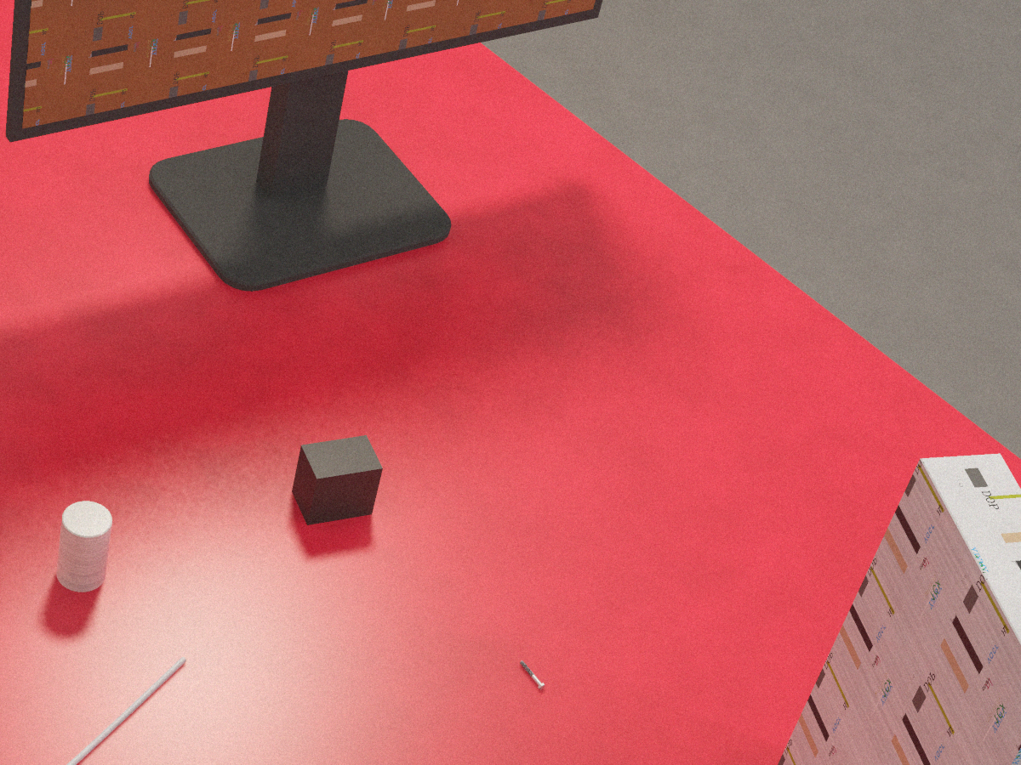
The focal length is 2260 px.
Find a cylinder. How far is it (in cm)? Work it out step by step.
Position in the image: (83, 546)
Endpoints: (79, 591), (89, 501)
Apparent size = sqrt((89 - 79)^2 + (591 - 501)^2) = 91 px
Physical size ≈ 6.4 cm
Distance from the camera = focal length * physical size / apparent size = 2260 * 6.4 / 91 = 158.9 cm
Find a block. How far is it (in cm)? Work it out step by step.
Position in the image: (336, 479)
Endpoints: (293, 486), (381, 473)
Apparent size = sqrt((381 - 293)^2 + (486 - 473)^2) = 89 px
Physical size ≈ 6.8 cm
Distance from the camera = focal length * physical size / apparent size = 2260 * 6.8 / 89 = 172.7 cm
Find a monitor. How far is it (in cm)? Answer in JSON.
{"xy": [300, 163], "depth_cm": 188.4}
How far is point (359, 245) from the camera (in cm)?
187.4
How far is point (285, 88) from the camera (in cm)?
182.1
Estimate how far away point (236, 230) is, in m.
1.85
